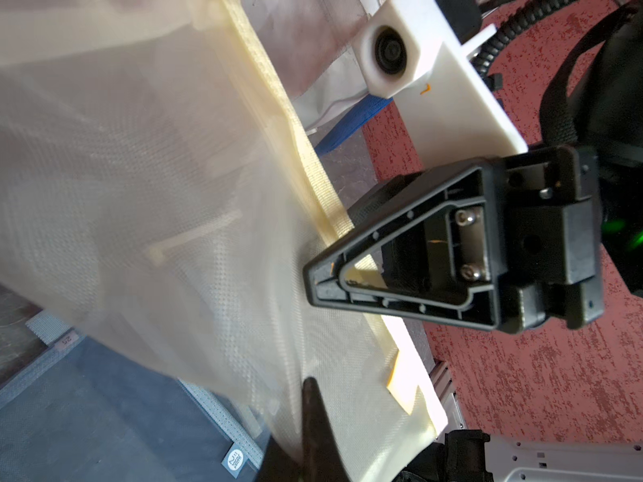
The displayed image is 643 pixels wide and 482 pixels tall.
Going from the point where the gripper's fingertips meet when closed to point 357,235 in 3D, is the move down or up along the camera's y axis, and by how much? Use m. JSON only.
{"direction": "up", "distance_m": 0.052}

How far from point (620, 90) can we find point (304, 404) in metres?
0.185

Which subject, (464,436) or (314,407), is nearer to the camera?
(314,407)

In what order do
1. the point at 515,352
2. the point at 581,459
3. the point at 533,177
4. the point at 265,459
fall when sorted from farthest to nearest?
the point at 515,352
the point at 581,459
the point at 533,177
the point at 265,459

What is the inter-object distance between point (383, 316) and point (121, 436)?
0.792 ft

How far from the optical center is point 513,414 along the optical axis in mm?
661

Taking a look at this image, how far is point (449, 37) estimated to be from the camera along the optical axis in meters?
0.111

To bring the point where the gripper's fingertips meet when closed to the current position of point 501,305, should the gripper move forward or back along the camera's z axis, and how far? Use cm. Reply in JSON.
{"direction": "forward", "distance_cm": 1.9}

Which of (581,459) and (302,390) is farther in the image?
(581,459)

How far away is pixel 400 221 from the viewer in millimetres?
109

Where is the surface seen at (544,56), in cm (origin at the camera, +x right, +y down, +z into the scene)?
(45.8, -35.9, 59.5)

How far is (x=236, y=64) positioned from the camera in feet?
0.290

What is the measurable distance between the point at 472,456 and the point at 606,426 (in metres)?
0.401

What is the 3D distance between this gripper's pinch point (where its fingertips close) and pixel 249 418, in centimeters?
25.0

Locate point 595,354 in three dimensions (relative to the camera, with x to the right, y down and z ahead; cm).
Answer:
(53.6, 20.9, 57.7)

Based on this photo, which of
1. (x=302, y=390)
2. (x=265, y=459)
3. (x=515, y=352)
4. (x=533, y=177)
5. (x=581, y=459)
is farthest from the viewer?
(x=515, y=352)

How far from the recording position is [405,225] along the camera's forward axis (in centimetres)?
10.7

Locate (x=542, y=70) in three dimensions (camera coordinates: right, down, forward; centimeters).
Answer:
(45.7, -33.1, 59.7)

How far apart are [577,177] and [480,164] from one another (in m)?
0.030

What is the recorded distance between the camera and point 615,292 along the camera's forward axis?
55.5cm

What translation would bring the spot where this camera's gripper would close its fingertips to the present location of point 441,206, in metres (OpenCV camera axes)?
(0.054, -0.063, 0.015)

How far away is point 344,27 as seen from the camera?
0.219 m

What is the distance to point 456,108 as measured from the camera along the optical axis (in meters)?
0.115

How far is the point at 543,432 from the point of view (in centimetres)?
63.3

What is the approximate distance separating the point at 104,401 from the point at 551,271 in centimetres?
29.9

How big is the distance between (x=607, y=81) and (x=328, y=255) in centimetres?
15.6

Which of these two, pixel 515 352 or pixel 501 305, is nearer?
pixel 501 305
